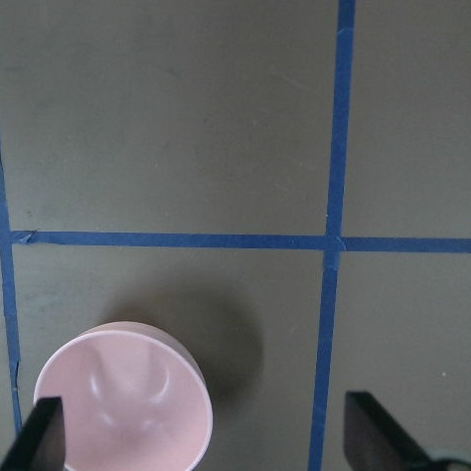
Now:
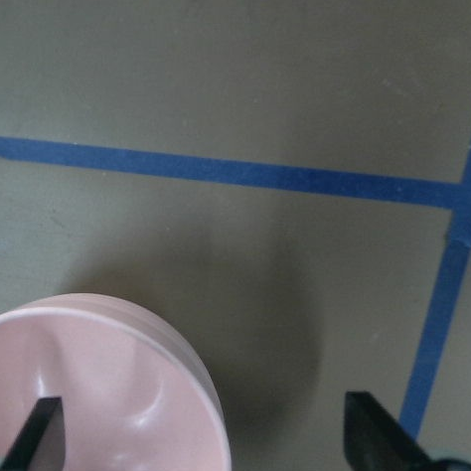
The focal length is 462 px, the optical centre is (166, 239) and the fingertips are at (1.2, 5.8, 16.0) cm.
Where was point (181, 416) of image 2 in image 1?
[182, 391]
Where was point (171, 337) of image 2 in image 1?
[171, 341]
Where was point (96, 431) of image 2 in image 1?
[130, 410]
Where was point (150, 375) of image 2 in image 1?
[160, 368]
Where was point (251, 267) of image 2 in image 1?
[214, 294]
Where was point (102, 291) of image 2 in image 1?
[126, 319]
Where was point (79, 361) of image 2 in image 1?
[116, 365]
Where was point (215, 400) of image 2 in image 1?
[201, 378]
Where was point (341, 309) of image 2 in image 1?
[270, 315]
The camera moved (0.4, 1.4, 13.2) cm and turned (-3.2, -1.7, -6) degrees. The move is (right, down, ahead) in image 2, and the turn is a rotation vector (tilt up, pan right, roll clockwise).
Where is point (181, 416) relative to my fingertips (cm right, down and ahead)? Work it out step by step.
Same point in image 1: (182, 391)
Lens distortion: small
With the camera's turn undone = (182, 391) rotated by (3.2, 1.7, 6) degrees = (181, 365)
Parallax in y = 365 - 416 = -51 px
Pixels from centre = 365 - 239 = 126 px
Depth = (focal length × move down - pixels from centre × move ahead) / parallax = (462 × 1.4 - 126 × 13.2) / (-51) = (646.8 - 1663.2) / (-51) = -1016.4 / (-51) = 19.9 cm
Right of the camera = (x - centre x) × depth / focal length = (181 - 166) × 19.9 / 462 = 0.6 cm
Down from the camera = (y - centre y) × depth / focal length = (416 - 239) × 19.9 / 462 = 7.6 cm
Offset = (right, down, depth) - fingertips = (0.6, 7.6, 19.9) - (1.2, 5.8, 16.0) = (-0.6, 1.8, 3.9) cm
Between the fingers? no
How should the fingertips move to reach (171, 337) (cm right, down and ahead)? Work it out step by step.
Same point in image 1: (171, 341)
Lens distortion: small, but there's too little parallax to triangulate reliably
Depth ≈ 17.7 cm
Right of the camera = (x - centre x) × depth / focal length = (171 - 166) × 17.7 / 462 = 0.2 cm
Down from the camera = (y - centre y) × depth / focal length = (337 - 239) × 17.7 / 462 = 3.8 cm
Offset = (right, down, depth) - fingertips = (0.2, 3.8, 17.7) - (1.2, 5.8, 16.0) = (-1.0, -2.0, 1.7) cm
Between the fingers? no
